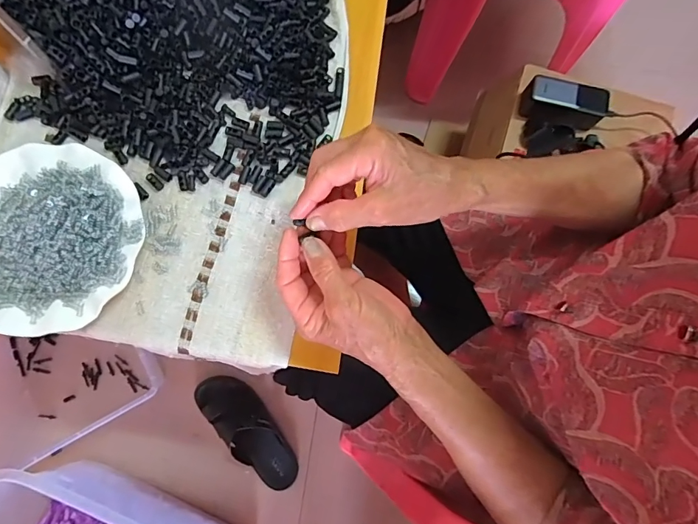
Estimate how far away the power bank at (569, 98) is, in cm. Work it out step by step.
Edges: (521, 94), (608, 113)
True size ≈ 15.6 cm
Size in the image = √((608 − 521)² + (113 − 94)²) = 89 px
Focal length ≈ 420 px
Distance from the camera = focal length × true size / size in the image = 420 × 15.6 / 89 = 73.6 cm
